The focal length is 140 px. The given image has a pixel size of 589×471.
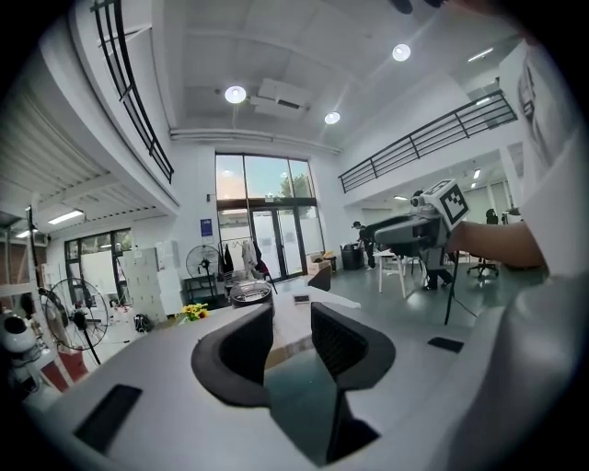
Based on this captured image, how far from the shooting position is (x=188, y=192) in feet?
10.567

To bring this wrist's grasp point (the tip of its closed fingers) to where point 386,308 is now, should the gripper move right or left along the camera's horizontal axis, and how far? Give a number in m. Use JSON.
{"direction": "right", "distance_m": 1.443}

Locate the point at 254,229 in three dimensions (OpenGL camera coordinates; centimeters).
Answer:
(-110.9, 20.3, -418.5)

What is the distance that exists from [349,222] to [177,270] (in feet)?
19.663

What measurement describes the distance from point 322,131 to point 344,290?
5.812 m

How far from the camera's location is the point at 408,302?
168.0 cm

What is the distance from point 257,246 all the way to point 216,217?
138.1 cm

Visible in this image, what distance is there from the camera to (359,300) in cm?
223.1

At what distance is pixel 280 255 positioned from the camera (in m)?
4.437

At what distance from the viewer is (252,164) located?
4.435 metres

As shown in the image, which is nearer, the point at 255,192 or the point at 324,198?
the point at 255,192

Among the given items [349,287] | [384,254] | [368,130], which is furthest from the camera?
[368,130]

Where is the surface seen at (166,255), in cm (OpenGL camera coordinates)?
(-288.4, -44.6, -257.4)

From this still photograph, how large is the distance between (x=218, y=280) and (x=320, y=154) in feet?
19.722

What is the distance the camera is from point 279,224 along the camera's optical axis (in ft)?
14.940

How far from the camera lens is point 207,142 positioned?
3567 millimetres

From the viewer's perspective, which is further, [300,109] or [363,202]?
[363,202]

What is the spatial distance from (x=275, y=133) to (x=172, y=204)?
12.683ft

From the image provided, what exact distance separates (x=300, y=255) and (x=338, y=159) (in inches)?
178.68

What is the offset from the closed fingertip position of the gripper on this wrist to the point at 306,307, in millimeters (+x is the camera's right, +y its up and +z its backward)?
(99, -447, -793)

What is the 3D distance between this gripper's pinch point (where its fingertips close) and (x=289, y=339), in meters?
0.662

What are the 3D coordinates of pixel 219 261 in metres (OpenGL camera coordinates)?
(-1.861, -0.673, -3.384)

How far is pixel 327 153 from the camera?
18.215 ft

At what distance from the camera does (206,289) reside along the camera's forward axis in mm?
3075

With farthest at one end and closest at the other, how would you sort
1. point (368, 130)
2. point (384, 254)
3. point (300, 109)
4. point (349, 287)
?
point (368, 130), point (300, 109), point (349, 287), point (384, 254)

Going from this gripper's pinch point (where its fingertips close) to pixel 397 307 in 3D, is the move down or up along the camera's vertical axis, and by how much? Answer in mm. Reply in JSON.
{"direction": "down", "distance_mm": 1030}
